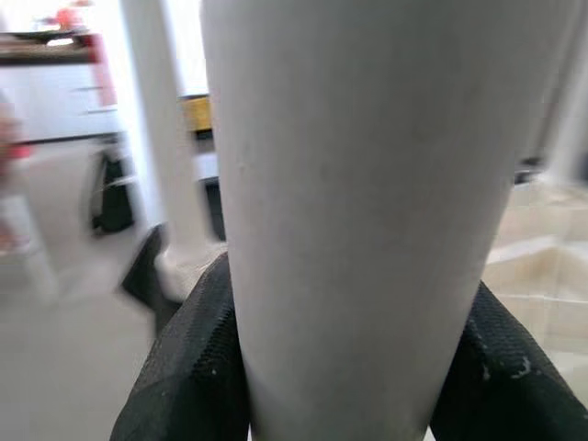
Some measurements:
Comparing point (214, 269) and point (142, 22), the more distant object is point (142, 22).
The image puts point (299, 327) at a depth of 52 mm.
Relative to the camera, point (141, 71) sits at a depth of 288 mm.
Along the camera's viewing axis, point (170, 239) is 341 mm out.
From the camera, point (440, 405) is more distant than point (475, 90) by 21 mm.
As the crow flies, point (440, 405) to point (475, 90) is 52 mm.
